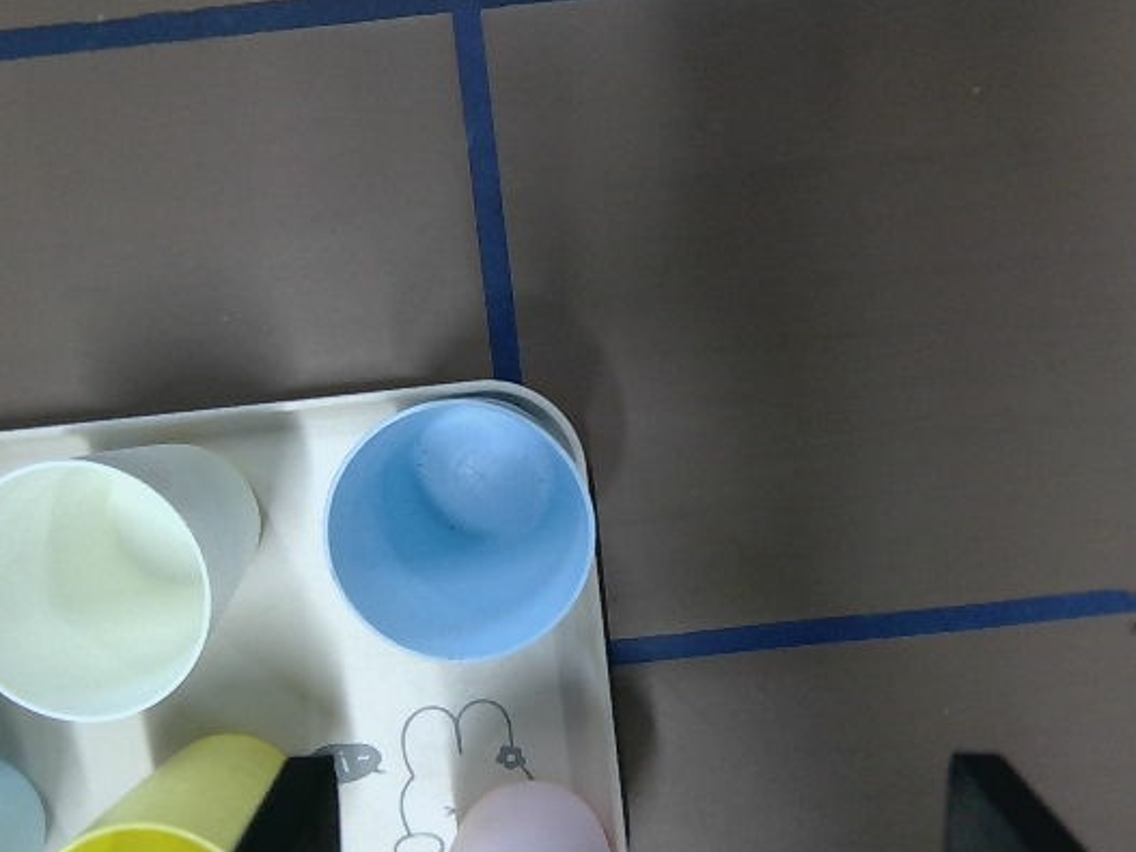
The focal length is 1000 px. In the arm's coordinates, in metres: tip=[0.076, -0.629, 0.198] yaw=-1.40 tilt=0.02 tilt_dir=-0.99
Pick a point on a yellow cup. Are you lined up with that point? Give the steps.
Yellow cup: pixel (134, 848)
Where the gripper would land: (602, 511)
Offset right in the picture ≈ -0.165 m
Offset up in the picture ≈ -0.105 m
Picture right, in the arm's axes = (cos(yaw), sin(yaw)) = (cos(-1.40), sin(-1.40)) = (0.170, -0.985)
Picture up, in the arm's axes = (-sin(yaw), cos(yaw)) = (0.985, 0.170)
Move = offset right × picture right + offset up × picture up = -0.165 × (0.170, -0.985) + (-0.105) × (0.985, 0.170) = (-0.131, 0.145) m
Target = tip + move = (0.076, -0.629) + (-0.131, 0.145) = (-0.055, -0.484) m
Distance to move = √((-0.131)² + 0.145²) = 0.195 m
Lined up (within 0.02 m)? 0.195 ≥ 0.02, so no
